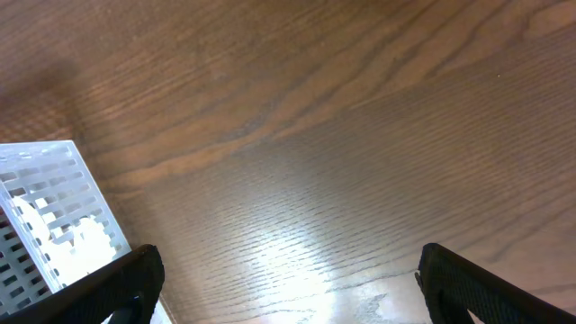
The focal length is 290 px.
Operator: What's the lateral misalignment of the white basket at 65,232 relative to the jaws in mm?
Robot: left 189 millimetres
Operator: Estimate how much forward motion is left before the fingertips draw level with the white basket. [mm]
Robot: about 126 millimetres
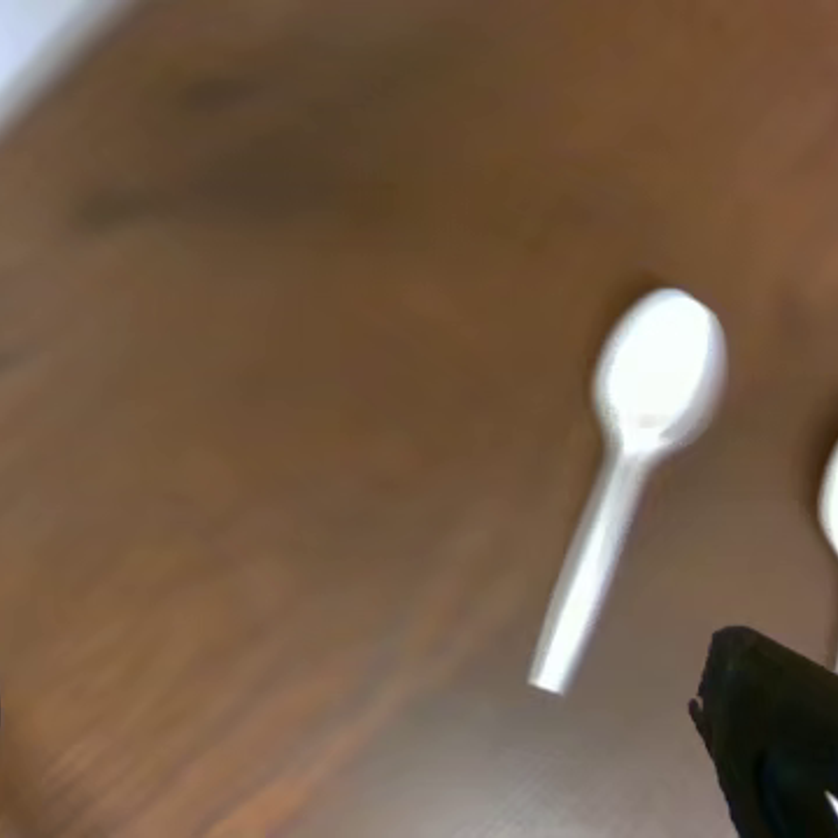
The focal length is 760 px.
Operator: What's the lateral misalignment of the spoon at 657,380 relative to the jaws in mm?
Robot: right 133 millimetres
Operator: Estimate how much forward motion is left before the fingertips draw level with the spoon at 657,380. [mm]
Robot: about 220 millimetres
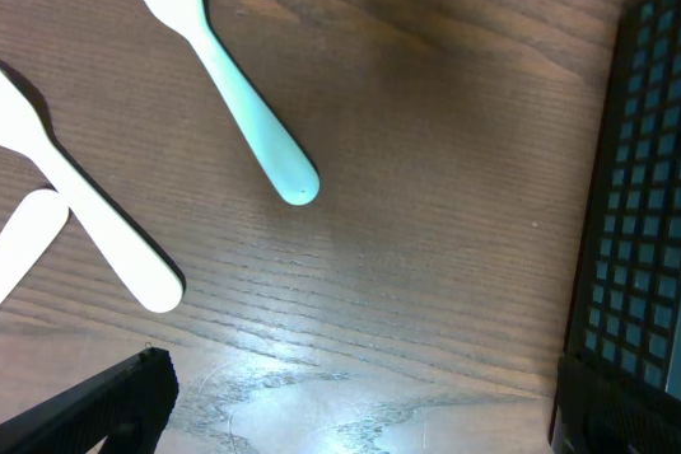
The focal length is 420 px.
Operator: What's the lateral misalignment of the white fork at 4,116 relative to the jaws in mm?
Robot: left 176 millimetres
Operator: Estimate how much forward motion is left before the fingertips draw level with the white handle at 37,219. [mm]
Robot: about 117 millimetres
